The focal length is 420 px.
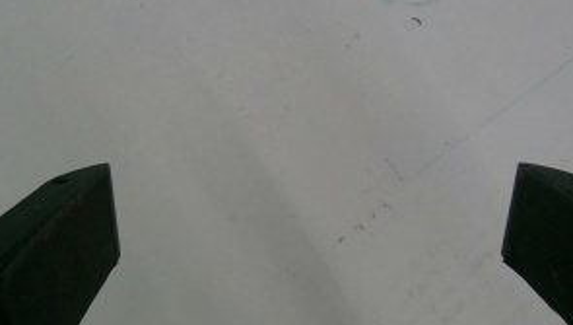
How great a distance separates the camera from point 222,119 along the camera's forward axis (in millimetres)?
222

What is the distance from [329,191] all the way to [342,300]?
55 millimetres

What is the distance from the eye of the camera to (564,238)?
8.2 centimetres

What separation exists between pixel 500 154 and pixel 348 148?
0.272 ft

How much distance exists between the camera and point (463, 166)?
0.23m

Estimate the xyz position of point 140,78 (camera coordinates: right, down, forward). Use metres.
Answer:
(-0.078, -0.045, 0.222)

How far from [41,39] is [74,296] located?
0.19 metres

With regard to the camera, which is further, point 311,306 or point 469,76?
point 469,76

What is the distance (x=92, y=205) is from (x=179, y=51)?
16.0cm

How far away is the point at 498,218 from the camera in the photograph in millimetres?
226

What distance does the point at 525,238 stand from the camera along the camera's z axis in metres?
0.09

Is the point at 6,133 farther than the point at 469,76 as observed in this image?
No

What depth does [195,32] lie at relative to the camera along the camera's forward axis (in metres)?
0.23

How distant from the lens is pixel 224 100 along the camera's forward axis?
0.735ft

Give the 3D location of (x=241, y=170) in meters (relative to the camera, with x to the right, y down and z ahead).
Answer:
(-0.023, 0.004, 0.219)

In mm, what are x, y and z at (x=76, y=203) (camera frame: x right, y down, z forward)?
(-39, 8, 77)

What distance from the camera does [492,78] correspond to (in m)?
0.24

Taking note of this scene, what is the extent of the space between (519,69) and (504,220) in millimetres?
86

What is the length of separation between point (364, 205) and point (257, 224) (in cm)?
5.6

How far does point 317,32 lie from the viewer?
0.23 metres
